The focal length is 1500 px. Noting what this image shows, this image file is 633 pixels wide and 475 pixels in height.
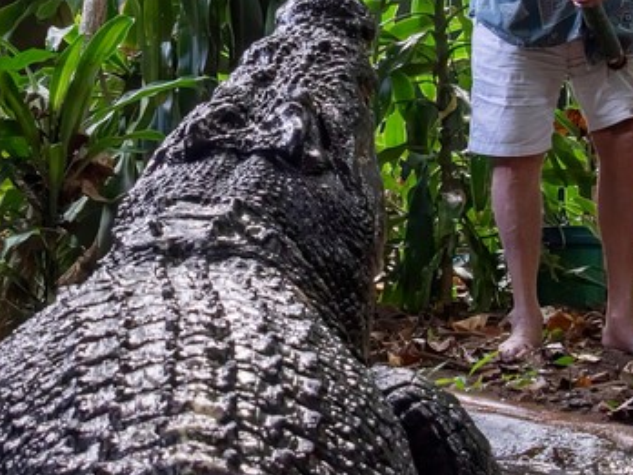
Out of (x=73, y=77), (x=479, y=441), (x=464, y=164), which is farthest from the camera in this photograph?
(x=464, y=164)

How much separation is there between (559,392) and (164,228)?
175 cm

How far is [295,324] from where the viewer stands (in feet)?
7.27

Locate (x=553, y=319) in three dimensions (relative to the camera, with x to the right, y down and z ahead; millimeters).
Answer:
(761, 261, 4828)

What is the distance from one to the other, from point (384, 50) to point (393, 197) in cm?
64

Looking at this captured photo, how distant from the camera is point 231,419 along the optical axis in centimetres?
180

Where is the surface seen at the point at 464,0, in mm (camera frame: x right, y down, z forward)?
(563, -897, 5638)

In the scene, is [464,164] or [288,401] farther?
[464,164]

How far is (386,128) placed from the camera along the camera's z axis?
5.57m

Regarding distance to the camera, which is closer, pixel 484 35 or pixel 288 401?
pixel 288 401

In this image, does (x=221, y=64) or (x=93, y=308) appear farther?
(x=221, y=64)

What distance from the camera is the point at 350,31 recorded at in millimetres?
3156

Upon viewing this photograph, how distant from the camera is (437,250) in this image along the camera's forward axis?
506 cm

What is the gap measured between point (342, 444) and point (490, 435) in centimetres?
147

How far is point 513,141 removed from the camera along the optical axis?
14.4 feet

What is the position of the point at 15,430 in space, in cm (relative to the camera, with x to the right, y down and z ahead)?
(-40, 25, 199)

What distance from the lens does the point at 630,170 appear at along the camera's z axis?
4.39 metres

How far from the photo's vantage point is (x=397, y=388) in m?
2.70

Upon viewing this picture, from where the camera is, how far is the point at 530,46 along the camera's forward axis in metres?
4.36

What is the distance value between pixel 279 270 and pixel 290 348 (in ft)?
1.61

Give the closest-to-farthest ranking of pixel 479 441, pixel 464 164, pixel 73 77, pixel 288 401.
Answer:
pixel 288 401
pixel 479 441
pixel 73 77
pixel 464 164

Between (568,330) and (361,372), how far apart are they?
2670 millimetres

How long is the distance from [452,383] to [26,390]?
1.96 metres
